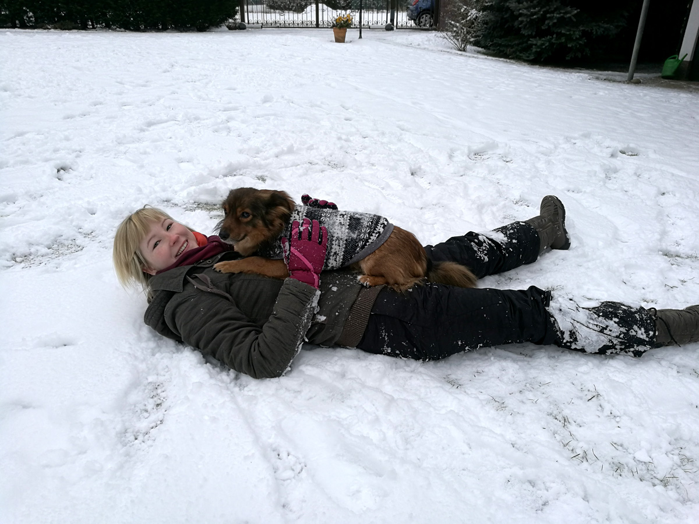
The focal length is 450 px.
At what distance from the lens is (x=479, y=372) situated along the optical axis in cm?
244

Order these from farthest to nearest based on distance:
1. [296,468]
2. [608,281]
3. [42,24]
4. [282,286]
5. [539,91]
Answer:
[42,24] → [539,91] → [608,281] → [282,286] → [296,468]

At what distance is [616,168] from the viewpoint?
498 centimetres

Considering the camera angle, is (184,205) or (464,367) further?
(184,205)

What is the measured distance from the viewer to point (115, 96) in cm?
685

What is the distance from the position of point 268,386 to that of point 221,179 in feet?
9.26

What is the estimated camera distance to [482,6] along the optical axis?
1225 cm

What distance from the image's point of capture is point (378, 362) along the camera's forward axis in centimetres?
245

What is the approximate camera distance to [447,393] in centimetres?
224

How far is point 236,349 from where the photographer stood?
221cm

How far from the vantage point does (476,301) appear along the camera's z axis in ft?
8.18

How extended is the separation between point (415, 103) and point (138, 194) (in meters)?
4.84

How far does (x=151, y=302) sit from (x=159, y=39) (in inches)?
516

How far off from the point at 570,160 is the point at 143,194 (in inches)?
182

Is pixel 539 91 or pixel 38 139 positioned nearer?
pixel 38 139

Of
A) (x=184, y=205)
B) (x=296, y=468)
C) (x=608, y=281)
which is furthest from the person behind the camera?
(x=184, y=205)

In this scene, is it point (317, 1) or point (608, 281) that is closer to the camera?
point (608, 281)

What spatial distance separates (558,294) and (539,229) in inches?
36.4

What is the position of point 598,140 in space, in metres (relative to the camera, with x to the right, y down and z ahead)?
(3.20, -1.56, 5.72)

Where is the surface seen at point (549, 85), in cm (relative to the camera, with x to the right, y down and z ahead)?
(400, -353, 894)

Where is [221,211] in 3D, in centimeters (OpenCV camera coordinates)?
(-115, -45, 402)

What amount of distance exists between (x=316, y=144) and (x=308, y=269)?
3245 mm

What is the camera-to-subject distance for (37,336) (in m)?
2.46
